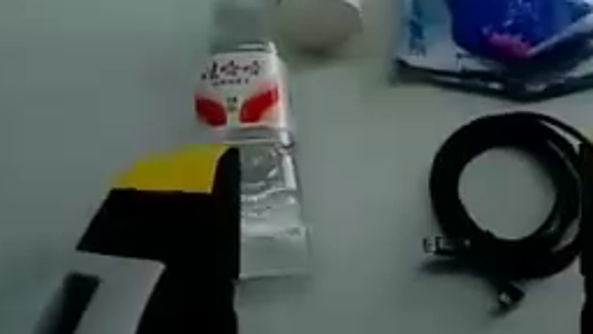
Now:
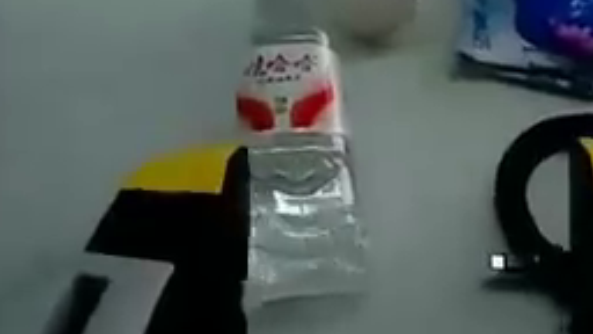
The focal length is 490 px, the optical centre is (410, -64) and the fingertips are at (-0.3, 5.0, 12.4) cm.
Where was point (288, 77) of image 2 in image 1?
[238, 80]
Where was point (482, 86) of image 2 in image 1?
[419, 90]
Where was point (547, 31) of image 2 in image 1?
[481, 38]
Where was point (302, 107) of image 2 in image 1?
[250, 106]
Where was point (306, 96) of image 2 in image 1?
[254, 96]
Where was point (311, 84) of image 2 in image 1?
[258, 86]
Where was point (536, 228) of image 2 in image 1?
[468, 216]
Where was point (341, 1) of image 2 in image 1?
[290, 14]
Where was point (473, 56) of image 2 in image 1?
[409, 62]
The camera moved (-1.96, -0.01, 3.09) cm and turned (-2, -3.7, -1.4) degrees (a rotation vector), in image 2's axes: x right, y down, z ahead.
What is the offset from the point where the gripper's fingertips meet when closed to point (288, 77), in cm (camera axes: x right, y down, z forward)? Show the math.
In image 1: (238, 80)
Lens distortion: too large to triangulate
Estimated depth ≈ 20.3 cm
Right of the camera ≈ -5.3 cm
Down from the camera ≈ 6.2 cm
Offset = (right, down, depth) − fingertips = (-5.3, 6.2, 20.3) − (-0.3, 5.0, 12.4) = (-5.0, 1.2, 7.9) cm
Between the fingers? no
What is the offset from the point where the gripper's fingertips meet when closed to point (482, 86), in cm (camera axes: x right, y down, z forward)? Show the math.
In image 1: (419, 90)
Lens distortion: too large to triangulate
Estimated depth ≈ 28.6 cm
Right of the camera ≈ 4.4 cm
Down from the camera ≈ 9.2 cm
Offset = (right, down, depth) − fingertips = (4.4, 9.2, 28.6) − (-0.3, 5.0, 12.4) = (4.7, 4.2, 16.2) cm
Between the fingers? no
